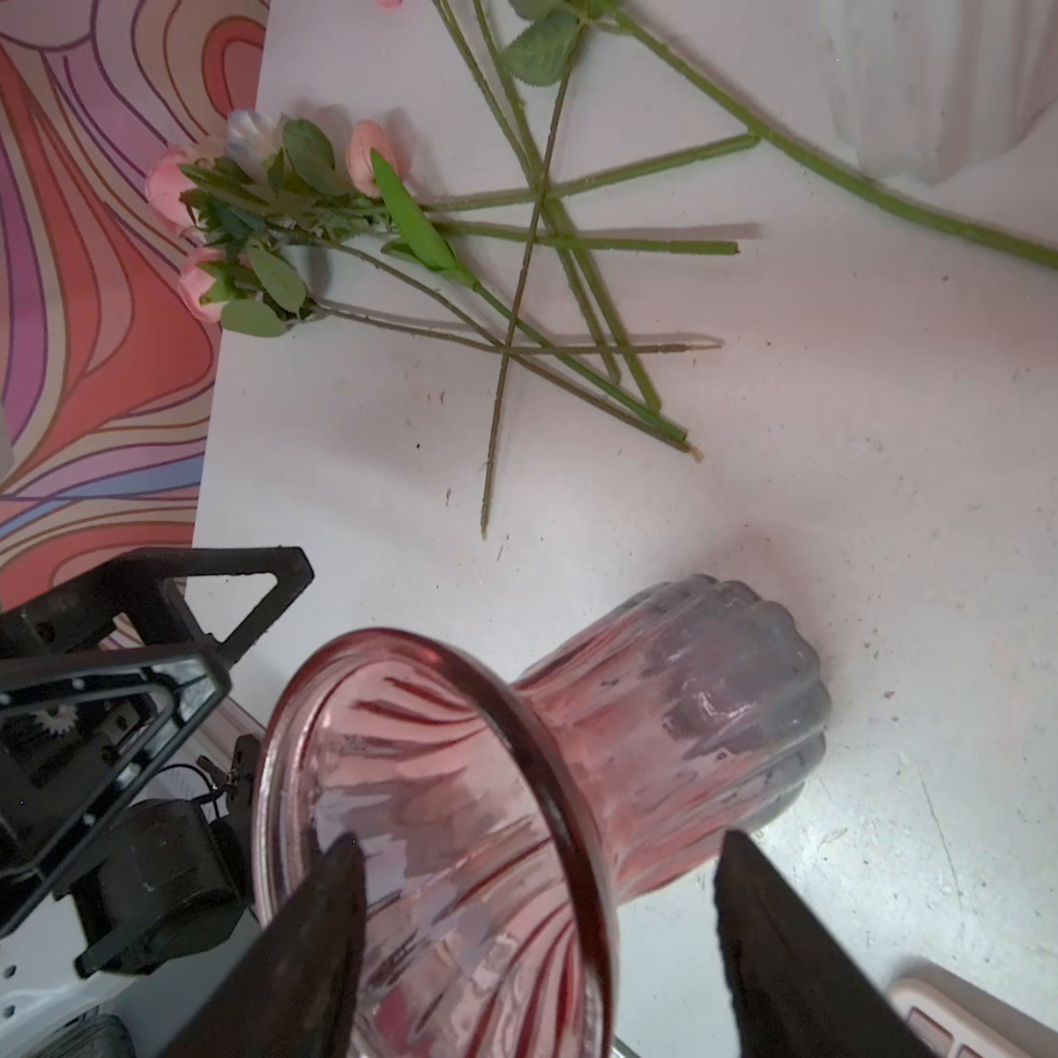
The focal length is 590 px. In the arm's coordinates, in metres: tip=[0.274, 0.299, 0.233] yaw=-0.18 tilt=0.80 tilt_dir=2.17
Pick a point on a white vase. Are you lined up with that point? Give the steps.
White vase: pixel (948, 71)
Where the gripper would land if it went straight down: (798, 671)
Gap right in the picture ≈ 0.064 m
Gap up in the picture ≈ 0.191 m
Picture right, in the arm's axes = (cos(yaw), sin(yaw)) = (cos(-0.18), sin(-0.18)) = (0.984, -0.179)
Picture up, in the arm's axes = (-sin(yaw), cos(yaw)) = (0.179, 0.984)
Move = gap right * picture right + gap up * picture up = 0.064 * (0.984, -0.179) + 0.191 * (0.179, 0.984) = (0.097, 0.176) m
Target = tip + move = (0.274, 0.299) + (0.097, 0.176) = (0.371, 0.475) m
Length of the move = sqrt(0.097^2 + 0.176^2) = 0.201 m
Lined up (within 0.02 m)? 0.201 >= 0.02, so no
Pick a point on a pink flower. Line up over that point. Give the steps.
Pink flower: pixel (366, 137)
Where the gripper would land if it went straight down: (798, 671)
Gap right in the picture ≈ -0.258 m
Gap up in the picture ≈ 0.322 m
Picture right, in the arm's axes = (cos(yaw), sin(yaw)) = (cos(-0.18), sin(-0.18)) = (0.984, -0.179)
Picture up, in the arm's axes = (-sin(yaw), cos(yaw)) = (0.179, 0.984)
Move = gap right * picture right + gap up * picture up = -0.258 * (0.984, -0.179) + 0.322 * (0.179, 0.984) = (-0.196, 0.363) m
Target = tip + move = (0.274, 0.299) + (-0.196, 0.363) = (0.078, 0.662) m
Length of the move = sqrt((-0.196)^2 + 0.363^2) = 0.413 m
Already lined up (within 0.02 m)? 0.413 >= 0.02, so no
